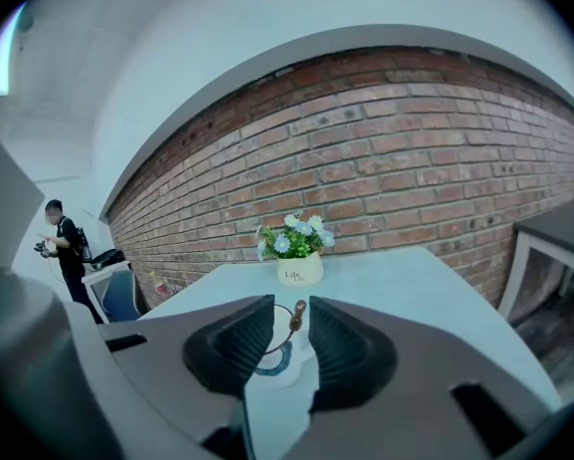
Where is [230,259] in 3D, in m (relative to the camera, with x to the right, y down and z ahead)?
(-0.254, 0.132, 0.643)

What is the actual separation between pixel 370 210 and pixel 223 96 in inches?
26.45

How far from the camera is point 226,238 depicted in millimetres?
623

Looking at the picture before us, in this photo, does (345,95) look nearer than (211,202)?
Yes

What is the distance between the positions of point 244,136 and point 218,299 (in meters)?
0.554

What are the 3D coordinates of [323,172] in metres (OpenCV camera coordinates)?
(0.114, -0.177, 0.438)

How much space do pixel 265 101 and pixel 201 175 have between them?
1.340 ft

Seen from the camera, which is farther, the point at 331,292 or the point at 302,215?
the point at 302,215

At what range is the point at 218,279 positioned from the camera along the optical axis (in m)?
0.517

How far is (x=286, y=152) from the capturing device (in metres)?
0.459

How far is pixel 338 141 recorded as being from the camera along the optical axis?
400mm

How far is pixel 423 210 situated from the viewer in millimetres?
361

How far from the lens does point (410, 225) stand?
1.263 ft

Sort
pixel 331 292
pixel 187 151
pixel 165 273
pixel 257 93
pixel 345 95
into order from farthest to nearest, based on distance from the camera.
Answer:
pixel 165 273 > pixel 187 151 > pixel 257 93 > pixel 345 95 > pixel 331 292

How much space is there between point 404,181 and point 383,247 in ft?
0.701

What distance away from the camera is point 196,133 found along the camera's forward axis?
0.554m

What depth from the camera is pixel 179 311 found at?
13.48 inches

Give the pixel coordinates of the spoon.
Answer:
(296, 316)
